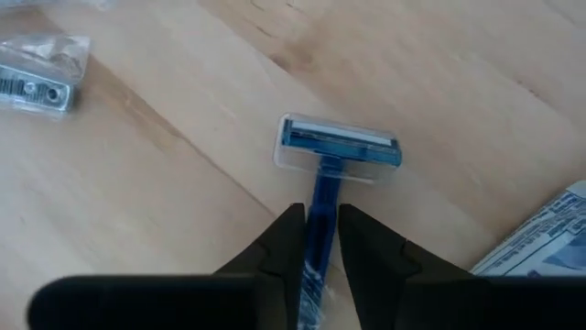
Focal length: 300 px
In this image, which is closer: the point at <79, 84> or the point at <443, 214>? point at <443, 214>
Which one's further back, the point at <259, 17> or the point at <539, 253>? point at <259, 17>
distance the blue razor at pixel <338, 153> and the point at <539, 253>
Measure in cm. 6.7
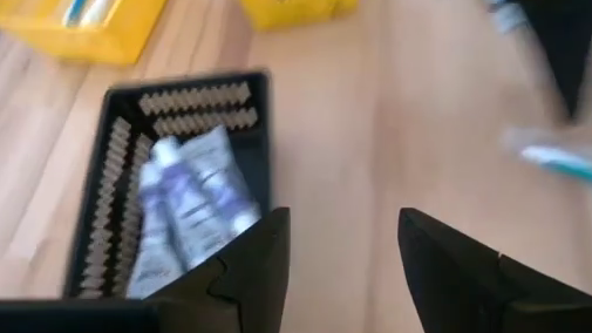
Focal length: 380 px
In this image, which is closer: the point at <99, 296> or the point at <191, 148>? point at <99, 296>
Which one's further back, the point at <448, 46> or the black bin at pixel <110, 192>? point at <448, 46>
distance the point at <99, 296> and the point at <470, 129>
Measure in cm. 26.2
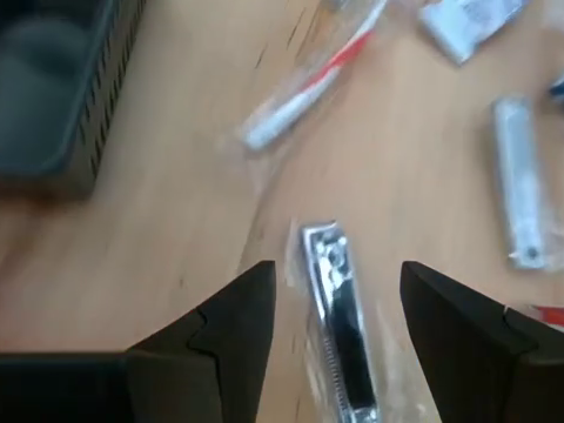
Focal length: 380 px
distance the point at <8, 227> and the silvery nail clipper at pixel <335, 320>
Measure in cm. 12.2
